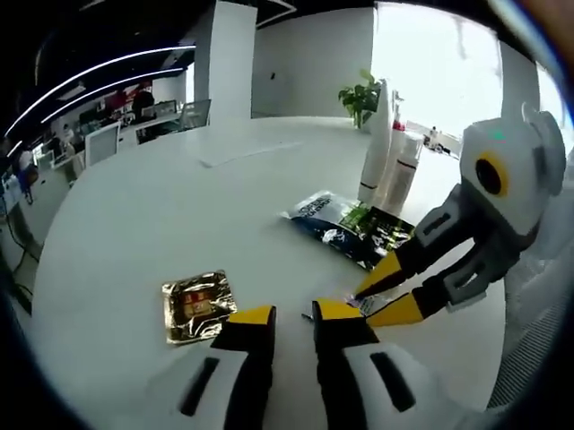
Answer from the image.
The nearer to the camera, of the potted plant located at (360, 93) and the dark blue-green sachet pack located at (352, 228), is the dark blue-green sachet pack.
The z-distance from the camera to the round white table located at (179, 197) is twenty-six centimetres.
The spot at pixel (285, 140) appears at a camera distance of fifty-seven centimetres.
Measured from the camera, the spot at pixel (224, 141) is fifty-three centimetres away.
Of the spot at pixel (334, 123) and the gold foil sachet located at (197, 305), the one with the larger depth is the spot at pixel (334, 123).
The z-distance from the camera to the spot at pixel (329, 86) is two hundred twenty centimetres.
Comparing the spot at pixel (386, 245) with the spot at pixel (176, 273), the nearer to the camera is the spot at pixel (176, 273).
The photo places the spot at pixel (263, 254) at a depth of eighteen centimetres.
